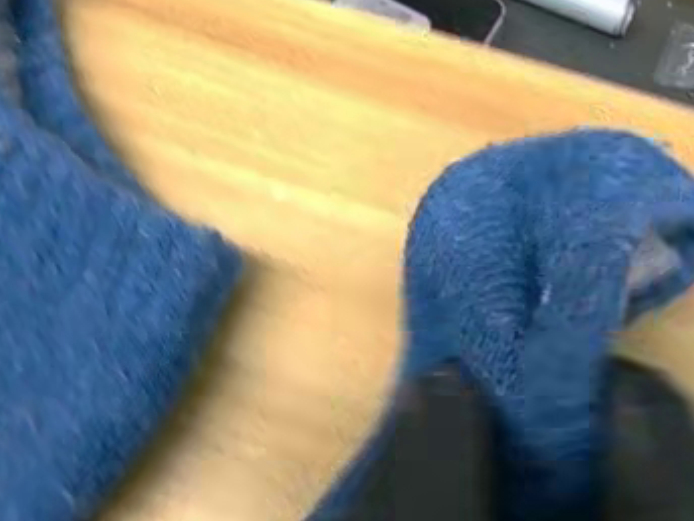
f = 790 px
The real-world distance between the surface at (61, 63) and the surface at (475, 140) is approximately 2.5 inches.
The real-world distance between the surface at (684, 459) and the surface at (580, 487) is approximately 0.5 inches.
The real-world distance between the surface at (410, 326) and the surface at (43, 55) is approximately 2.8 inches.
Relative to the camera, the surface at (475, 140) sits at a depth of 4.8 inches.
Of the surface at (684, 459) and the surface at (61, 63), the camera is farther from the surface at (61, 63).
